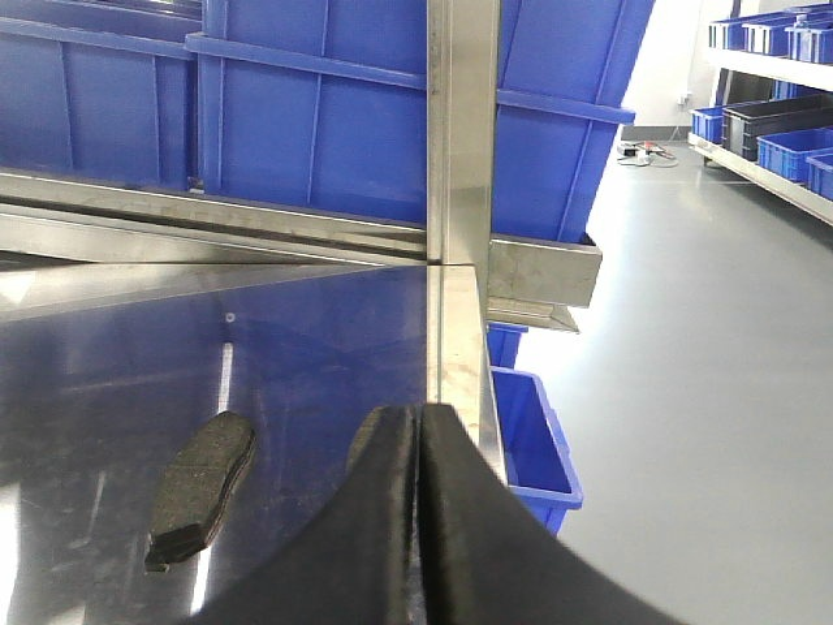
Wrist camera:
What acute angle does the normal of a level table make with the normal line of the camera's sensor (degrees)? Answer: 65
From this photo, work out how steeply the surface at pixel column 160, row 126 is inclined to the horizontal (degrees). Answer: 85
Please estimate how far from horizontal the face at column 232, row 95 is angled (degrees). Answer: 85
